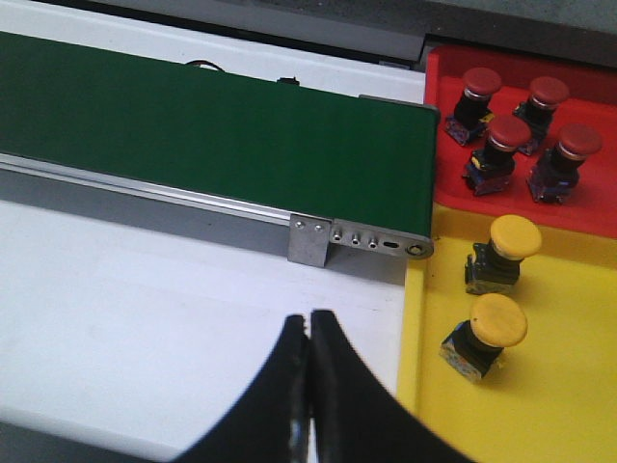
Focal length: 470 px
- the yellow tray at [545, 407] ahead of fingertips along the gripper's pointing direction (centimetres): 19.4
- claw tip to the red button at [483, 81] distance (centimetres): 42.6
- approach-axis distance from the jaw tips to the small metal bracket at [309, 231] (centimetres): 25.8
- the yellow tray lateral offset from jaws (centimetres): right: 17.7
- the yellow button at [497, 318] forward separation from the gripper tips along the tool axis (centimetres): 18.0
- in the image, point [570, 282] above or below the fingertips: above
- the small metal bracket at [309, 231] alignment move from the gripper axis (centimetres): left: 0.1, down: 7.2
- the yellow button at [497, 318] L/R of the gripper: right
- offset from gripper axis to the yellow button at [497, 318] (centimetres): right: 12.5, down: 10.4
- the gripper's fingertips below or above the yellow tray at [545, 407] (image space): above
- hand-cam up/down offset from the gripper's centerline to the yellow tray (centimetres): down: 18.9
